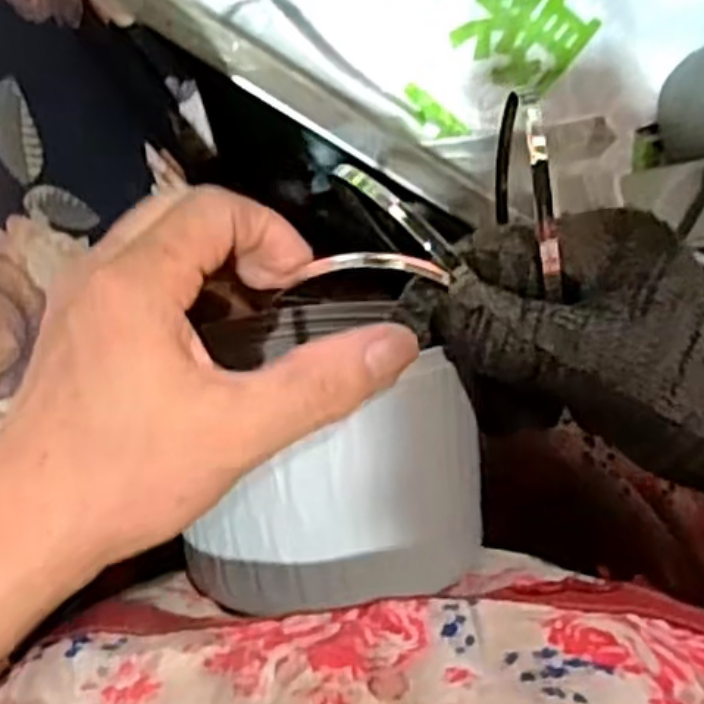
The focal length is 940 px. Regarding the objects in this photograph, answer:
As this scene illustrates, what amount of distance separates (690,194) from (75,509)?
18.63 inches

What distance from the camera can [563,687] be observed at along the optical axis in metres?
0.200

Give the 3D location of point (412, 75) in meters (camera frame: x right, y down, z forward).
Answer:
(0.042, -0.193, 0.668)

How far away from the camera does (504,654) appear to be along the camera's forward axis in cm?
22.2

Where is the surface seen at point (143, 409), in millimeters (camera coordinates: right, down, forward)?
(-55, 15, 244)

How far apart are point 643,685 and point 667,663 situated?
0.85 inches

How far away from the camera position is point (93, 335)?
24.9 centimetres

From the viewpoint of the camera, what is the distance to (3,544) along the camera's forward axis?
9.57 inches

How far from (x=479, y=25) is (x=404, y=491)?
483 mm

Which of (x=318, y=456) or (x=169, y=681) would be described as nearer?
(x=169, y=681)

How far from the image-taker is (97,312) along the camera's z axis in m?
0.250

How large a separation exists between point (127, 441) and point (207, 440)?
21 millimetres

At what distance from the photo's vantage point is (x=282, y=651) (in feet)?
0.759

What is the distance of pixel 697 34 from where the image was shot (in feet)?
2.291

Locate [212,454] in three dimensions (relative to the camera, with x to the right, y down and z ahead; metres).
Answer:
(-0.037, 0.028, 0.249)

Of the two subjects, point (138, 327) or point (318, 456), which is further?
point (318, 456)

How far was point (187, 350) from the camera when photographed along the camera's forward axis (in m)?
0.256

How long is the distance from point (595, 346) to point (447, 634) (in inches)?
3.56

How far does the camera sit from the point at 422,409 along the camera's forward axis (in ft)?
0.925
